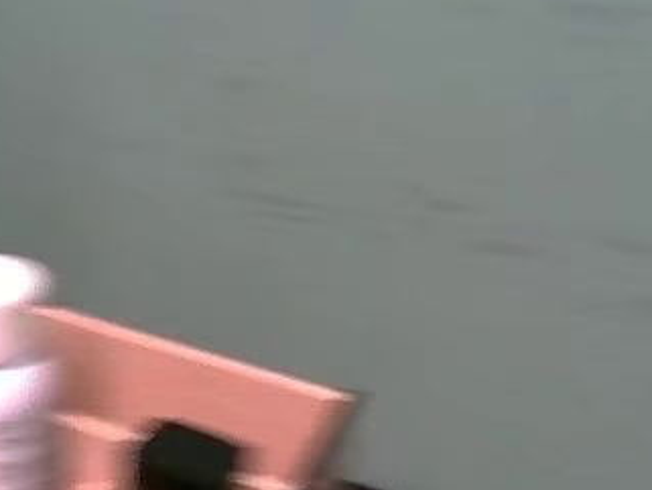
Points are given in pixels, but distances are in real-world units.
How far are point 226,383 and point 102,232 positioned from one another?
0.21 m

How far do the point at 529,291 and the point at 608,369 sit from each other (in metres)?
0.06

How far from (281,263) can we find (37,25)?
0.641 ft

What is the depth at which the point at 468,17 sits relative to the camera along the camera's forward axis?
39.9cm

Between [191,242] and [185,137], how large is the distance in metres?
0.06

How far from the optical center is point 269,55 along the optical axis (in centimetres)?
43.4

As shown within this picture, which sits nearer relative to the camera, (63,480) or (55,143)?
(63,480)

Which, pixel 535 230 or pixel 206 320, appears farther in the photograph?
pixel 206 320

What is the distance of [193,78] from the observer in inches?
17.76

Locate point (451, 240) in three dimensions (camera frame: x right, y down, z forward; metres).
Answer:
(0.067, -0.001, 0.434)

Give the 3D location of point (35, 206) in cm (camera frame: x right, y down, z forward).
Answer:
(-18.5, -2.4, 50.9)

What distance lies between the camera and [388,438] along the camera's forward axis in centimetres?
48.2

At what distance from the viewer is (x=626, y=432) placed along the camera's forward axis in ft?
1.43

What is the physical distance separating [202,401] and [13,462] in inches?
3.71

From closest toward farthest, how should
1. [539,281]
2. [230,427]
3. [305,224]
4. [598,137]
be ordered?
1. [230,427]
2. [598,137]
3. [539,281]
4. [305,224]

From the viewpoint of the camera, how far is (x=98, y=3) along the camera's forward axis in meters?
0.46

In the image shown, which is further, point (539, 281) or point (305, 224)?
point (305, 224)

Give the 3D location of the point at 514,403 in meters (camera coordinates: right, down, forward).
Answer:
(0.107, 0.090, 0.450)

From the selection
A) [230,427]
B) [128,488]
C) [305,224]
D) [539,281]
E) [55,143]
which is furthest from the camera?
[55,143]

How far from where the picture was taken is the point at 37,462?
267 mm

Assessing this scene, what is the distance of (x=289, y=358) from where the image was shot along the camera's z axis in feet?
1.59

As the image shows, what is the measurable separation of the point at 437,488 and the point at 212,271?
0.19 metres

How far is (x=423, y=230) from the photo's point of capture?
437 mm
